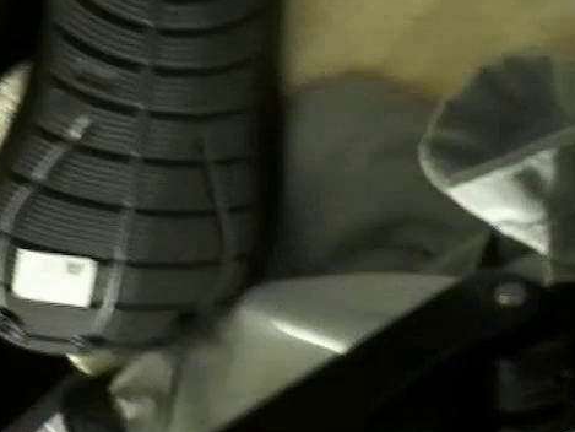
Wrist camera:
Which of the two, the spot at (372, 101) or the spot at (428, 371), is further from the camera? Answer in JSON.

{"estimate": "spot at (372, 101)"}

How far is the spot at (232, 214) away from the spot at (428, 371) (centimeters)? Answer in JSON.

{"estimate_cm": 27.8}

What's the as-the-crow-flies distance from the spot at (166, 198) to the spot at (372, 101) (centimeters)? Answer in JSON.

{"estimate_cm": 9.1}

